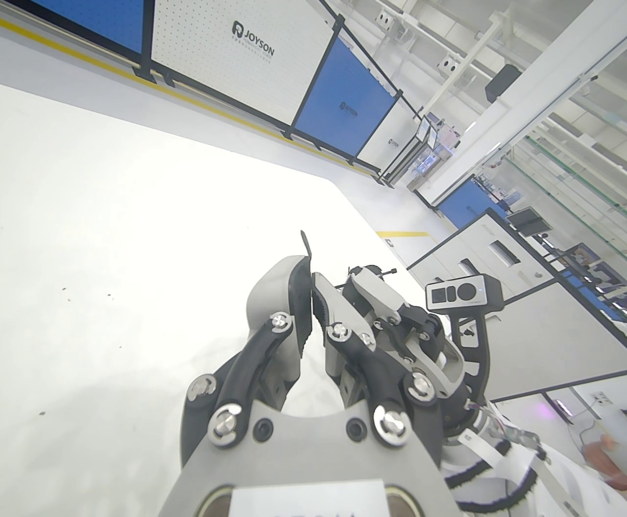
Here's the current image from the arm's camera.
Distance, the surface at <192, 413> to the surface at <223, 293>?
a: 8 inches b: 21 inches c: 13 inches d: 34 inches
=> a
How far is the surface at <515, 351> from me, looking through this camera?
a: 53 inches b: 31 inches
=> b
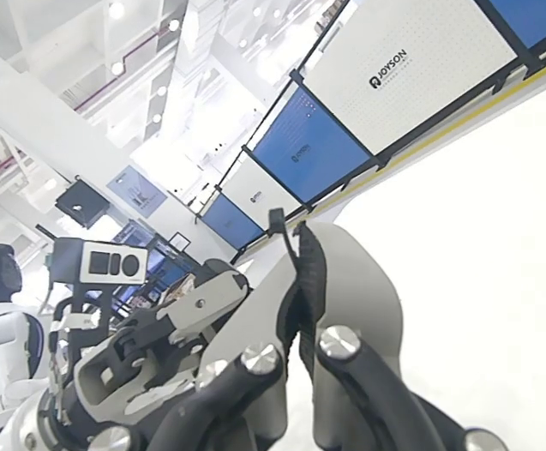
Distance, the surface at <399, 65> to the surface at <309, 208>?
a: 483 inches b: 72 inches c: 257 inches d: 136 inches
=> b
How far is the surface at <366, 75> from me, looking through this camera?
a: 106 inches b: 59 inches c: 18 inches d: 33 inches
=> a
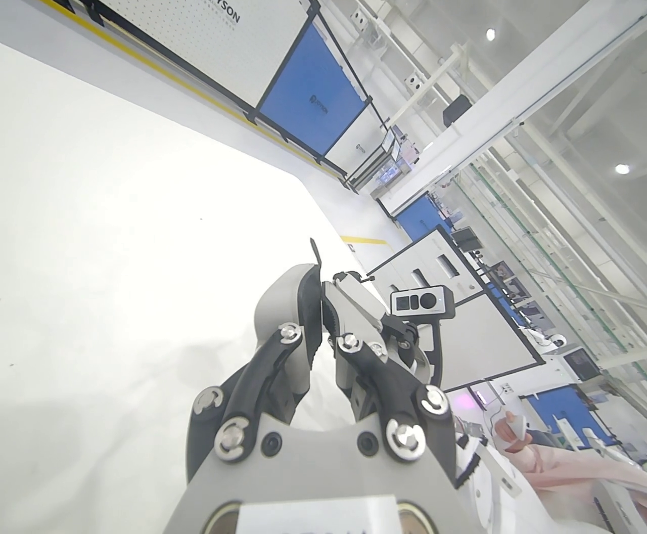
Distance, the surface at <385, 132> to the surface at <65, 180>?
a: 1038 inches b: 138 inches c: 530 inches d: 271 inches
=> b
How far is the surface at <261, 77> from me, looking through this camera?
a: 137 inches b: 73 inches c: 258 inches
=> b
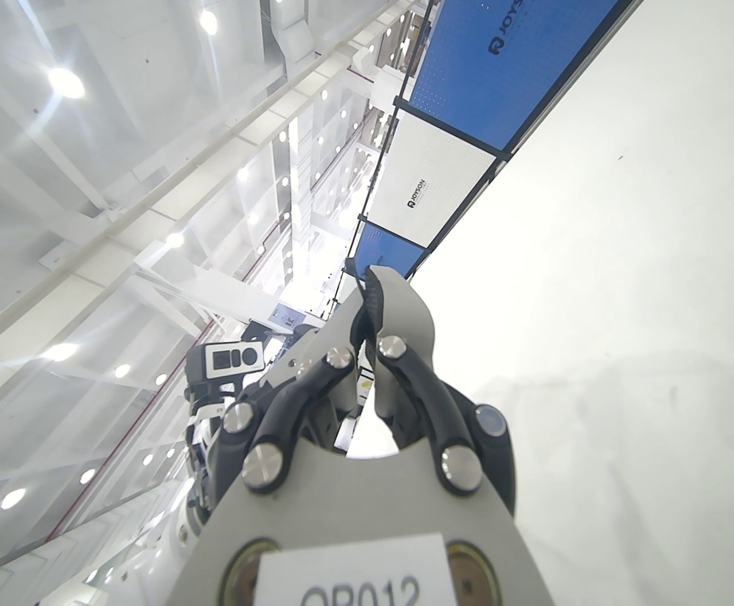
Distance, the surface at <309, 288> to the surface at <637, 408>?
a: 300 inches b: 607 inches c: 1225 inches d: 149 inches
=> a
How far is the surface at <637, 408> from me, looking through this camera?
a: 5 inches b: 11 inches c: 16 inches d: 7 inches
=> a
